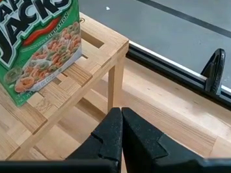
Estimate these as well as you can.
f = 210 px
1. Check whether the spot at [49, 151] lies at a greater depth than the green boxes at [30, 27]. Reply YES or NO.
YES
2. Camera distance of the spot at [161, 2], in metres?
Around 1.900 metres.
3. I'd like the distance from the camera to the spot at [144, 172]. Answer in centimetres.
About 6.8 centimetres.
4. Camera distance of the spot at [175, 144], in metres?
That's 0.069 metres.
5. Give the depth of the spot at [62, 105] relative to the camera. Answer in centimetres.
Close to 17.1 centimetres.
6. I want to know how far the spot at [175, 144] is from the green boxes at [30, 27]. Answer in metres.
About 0.107 metres.
